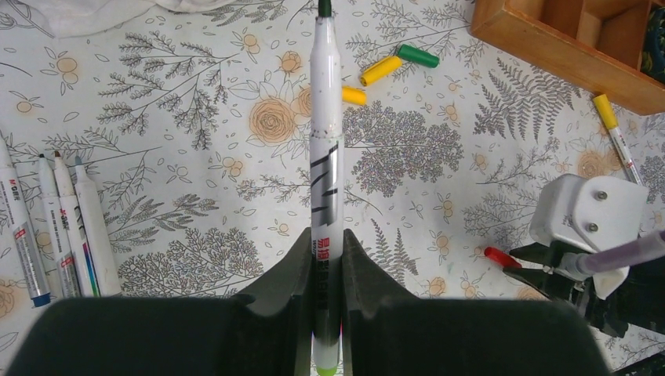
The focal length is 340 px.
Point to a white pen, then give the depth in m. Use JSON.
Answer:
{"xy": [326, 149], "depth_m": 0.092}

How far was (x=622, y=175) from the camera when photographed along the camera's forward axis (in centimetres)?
40.1

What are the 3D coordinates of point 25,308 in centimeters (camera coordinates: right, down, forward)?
(-22.1, 8.4, 24.0)

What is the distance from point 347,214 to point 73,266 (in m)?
0.214

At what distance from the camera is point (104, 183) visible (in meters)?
0.256

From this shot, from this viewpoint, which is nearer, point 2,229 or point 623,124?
point 2,229

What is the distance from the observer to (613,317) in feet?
0.742

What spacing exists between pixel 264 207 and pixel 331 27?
220 millimetres

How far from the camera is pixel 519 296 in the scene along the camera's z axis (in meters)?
0.355

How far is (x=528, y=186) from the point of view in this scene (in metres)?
0.363

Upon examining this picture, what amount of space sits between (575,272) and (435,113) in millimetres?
186

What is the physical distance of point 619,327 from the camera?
240 mm

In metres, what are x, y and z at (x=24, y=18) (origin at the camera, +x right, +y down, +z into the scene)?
(-0.226, -0.126, 0.245)

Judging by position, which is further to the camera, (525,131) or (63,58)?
(525,131)

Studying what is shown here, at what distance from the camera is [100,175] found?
0.255 metres

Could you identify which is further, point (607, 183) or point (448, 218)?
point (448, 218)

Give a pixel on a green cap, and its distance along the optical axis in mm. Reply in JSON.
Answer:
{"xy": [417, 56], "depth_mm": 321}

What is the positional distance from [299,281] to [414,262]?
0.256 m

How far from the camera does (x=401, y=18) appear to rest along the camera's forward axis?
32.9 cm
